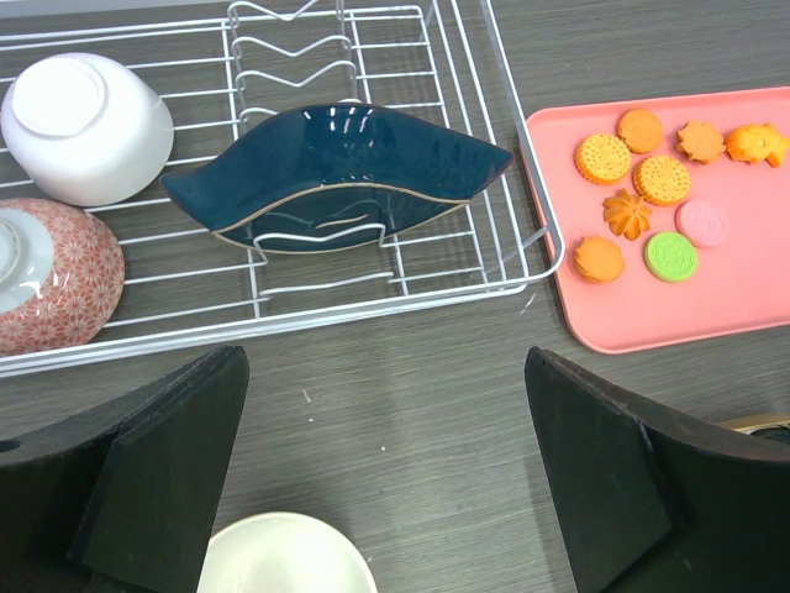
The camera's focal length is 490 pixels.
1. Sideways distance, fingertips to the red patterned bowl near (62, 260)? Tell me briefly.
Maybe 202 millimetres left.
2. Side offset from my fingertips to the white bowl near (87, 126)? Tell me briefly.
194 millimetres left, roughly.
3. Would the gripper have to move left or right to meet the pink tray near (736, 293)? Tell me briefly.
Right, judging by the image.
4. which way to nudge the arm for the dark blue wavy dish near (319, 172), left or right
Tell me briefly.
Left, as far as I can tell.
